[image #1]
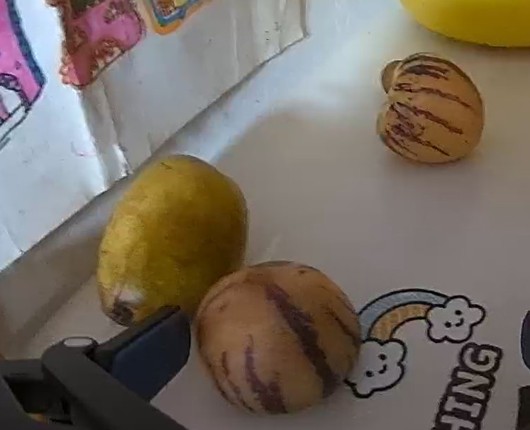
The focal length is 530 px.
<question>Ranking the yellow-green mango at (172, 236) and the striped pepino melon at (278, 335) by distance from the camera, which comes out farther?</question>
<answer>That would be the yellow-green mango.</answer>
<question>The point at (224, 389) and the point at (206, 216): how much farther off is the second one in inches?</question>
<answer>I'd say 1.2 in.</answer>
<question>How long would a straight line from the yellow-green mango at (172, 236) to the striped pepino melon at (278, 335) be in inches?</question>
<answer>It's about 2.2 in.</answer>
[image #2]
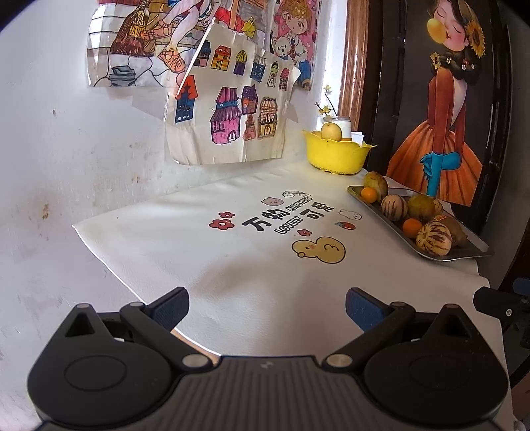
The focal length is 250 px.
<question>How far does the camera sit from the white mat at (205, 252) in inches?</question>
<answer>The depth is 9.8 in.</answer>
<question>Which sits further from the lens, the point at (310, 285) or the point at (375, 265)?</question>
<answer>The point at (375, 265) sits farther back.</answer>
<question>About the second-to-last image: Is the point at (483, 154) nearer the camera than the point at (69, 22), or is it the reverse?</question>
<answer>The point at (69, 22) is nearer.</answer>
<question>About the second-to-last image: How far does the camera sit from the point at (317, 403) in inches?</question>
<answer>Approximately 6.6 in.</answer>
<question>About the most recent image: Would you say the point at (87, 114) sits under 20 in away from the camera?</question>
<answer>Yes</answer>
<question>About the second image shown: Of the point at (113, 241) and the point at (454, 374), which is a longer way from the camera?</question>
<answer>It's the point at (113, 241).</answer>
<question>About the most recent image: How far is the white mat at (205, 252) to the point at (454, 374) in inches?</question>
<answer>Looks like 9.3 in.</answer>
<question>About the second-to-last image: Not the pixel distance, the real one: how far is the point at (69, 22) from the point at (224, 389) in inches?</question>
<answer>It's about 5.8 in.</answer>
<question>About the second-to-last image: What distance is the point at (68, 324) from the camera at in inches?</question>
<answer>Looks like 8.4 in.</answer>
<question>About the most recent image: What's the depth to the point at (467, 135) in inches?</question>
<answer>About 32.6 in.</answer>
